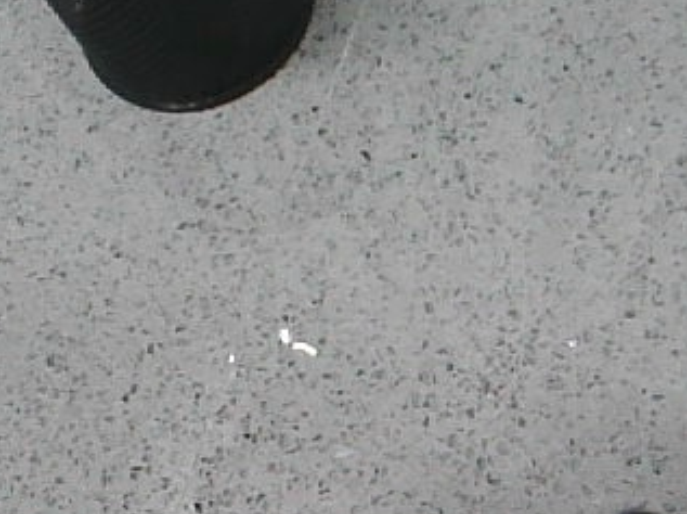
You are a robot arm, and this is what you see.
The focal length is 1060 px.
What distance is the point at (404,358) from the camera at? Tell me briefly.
Around 0.303 m.
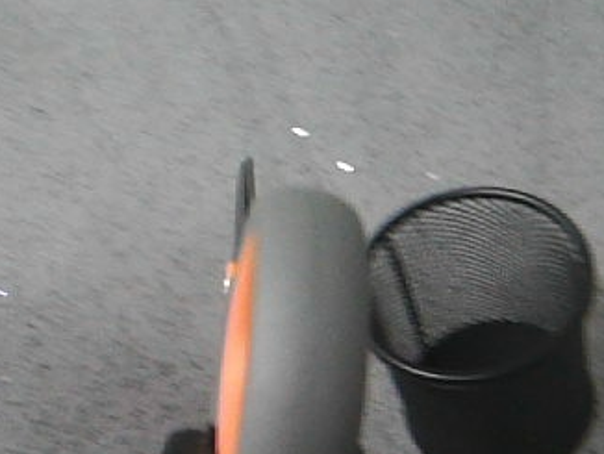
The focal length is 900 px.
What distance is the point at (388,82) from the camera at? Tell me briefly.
Around 0.563 m.
